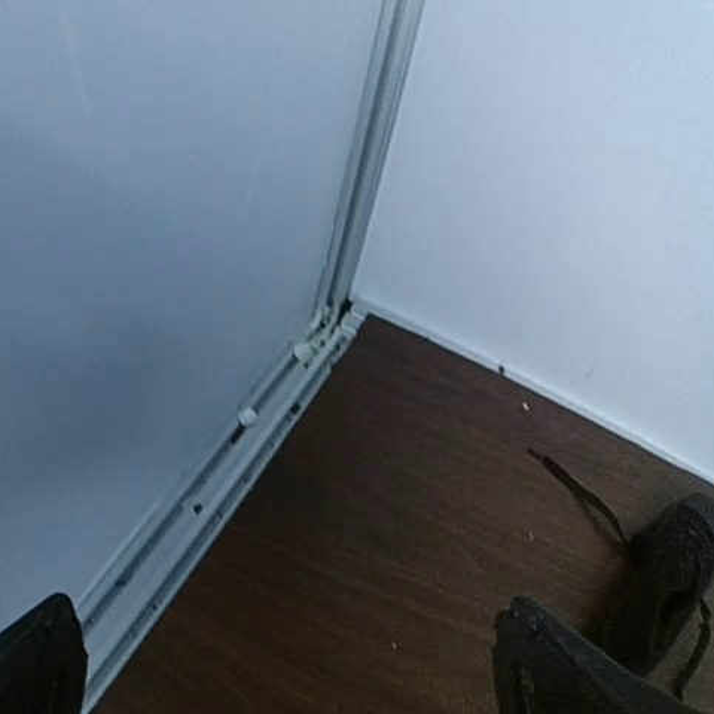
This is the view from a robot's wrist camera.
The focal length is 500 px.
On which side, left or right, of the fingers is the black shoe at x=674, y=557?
Right.
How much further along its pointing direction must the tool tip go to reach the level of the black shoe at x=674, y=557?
Roughly 6.8 in.
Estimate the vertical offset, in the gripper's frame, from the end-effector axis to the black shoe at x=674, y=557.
Down 7.8 in.
